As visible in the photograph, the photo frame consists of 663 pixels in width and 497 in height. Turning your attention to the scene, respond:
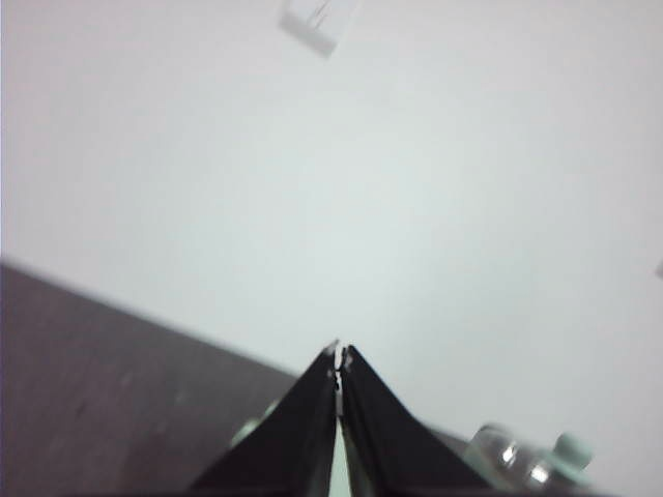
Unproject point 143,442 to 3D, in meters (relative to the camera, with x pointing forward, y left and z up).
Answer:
(0.453, 0.188, -0.186)

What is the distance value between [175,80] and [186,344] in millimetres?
389

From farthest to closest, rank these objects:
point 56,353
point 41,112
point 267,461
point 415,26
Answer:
1. point 415,26
2. point 41,112
3. point 56,353
4. point 267,461

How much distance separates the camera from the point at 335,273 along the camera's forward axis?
778 mm

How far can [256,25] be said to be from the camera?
669 millimetres

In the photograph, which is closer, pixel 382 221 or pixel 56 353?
pixel 56 353

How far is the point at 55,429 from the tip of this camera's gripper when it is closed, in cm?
40.1

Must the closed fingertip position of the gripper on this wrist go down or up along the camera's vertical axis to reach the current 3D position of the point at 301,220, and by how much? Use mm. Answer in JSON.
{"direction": "up", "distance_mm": 76}

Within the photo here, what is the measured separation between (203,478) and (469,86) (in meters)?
0.78

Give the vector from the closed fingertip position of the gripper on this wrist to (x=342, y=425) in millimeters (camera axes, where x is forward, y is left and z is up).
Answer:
(-9, 0, -13)

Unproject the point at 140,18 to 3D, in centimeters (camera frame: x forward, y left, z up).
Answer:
(63.4, 26.7, 31.0)

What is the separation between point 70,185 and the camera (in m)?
0.66

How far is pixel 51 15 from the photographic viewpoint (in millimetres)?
604

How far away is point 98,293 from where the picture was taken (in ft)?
2.27

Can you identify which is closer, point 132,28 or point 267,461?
point 267,461

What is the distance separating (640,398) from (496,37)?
31.81 inches

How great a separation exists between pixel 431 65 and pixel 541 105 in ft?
0.68

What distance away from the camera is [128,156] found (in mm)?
665

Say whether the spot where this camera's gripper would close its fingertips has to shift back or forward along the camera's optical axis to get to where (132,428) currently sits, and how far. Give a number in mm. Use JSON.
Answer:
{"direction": "forward", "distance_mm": 343}

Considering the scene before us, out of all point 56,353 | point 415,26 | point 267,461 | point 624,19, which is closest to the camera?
point 267,461

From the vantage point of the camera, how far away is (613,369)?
0.97 meters

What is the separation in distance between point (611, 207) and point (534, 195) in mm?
170

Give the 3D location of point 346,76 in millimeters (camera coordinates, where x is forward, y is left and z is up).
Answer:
(707, -11, 260)

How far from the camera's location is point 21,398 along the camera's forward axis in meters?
0.43

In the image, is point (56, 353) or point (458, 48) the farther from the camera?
point (458, 48)

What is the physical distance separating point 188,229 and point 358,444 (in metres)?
0.66

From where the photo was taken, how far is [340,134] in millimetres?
725
